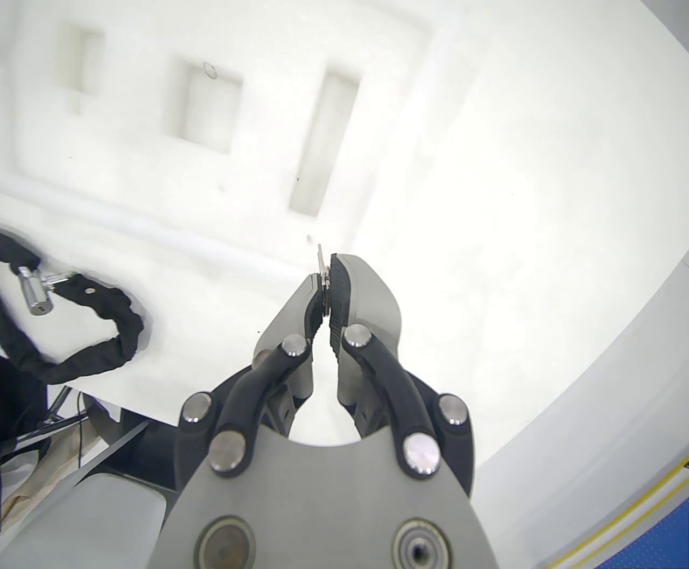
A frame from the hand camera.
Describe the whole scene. A grey and black two-fingered gripper reaches over a bright white surface. A white tray-like piece with rectangular recesses is at the upper left, and a black loop with a metal lock cylinder lies to the left. Part of a dark chair-like item and a blue area with a yellow stripe show at the lower corners.
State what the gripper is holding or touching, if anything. The gripper is holding a small, thin metal object that looks like a key between its fingertips.
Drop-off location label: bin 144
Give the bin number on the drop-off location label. Bin 144
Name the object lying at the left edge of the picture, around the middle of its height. A black fabric-covered lock
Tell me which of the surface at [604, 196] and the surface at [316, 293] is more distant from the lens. the surface at [604, 196]
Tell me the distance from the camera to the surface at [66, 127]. approximately 169 mm
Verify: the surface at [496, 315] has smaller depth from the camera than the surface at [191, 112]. no
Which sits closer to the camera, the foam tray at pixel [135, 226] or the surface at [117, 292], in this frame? the foam tray at pixel [135, 226]
